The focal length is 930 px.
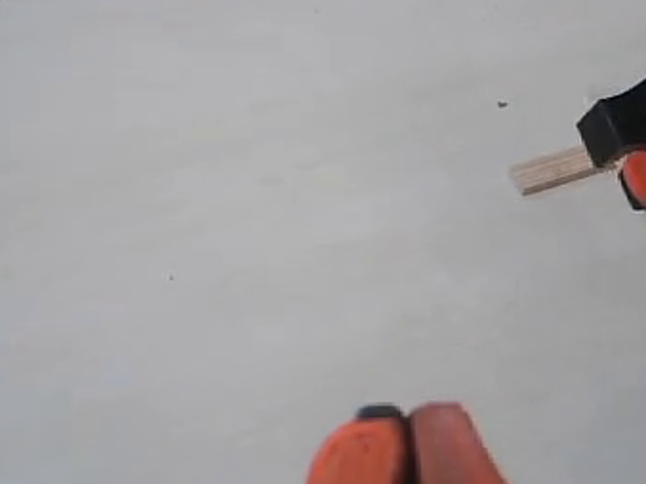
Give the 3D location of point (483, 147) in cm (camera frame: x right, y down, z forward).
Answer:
(9.5, -5.6, 54.8)

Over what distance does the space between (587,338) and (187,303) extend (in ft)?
0.672

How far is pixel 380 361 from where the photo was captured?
0.464 meters

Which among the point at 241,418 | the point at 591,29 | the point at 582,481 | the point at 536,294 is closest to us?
the point at 582,481

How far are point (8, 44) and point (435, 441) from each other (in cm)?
57.9

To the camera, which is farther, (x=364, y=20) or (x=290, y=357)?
(x=364, y=20)

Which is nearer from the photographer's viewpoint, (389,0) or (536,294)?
(536,294)

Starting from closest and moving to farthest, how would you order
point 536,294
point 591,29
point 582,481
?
1. point 582,481
2. point 536,294
3. point 591,29

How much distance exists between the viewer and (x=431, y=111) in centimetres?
56.9

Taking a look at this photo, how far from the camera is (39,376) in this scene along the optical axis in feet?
1.544

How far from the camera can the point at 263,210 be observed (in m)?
0.527

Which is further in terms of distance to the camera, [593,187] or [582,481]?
[593,187]

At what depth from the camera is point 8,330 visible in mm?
488

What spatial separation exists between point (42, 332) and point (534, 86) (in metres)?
0.320

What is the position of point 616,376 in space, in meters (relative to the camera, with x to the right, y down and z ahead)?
(0.143, 0.066, 0.451)

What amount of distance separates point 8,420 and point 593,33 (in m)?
0.421

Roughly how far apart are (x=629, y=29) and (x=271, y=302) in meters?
0.311

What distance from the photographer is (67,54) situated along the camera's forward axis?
0.615m

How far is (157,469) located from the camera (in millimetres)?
437

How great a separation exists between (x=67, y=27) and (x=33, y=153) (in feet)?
0.370

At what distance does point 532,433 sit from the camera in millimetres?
436

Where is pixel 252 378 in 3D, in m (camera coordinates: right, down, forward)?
(-0.034, 0.066, 0.462)

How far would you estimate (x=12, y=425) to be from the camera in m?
0.455
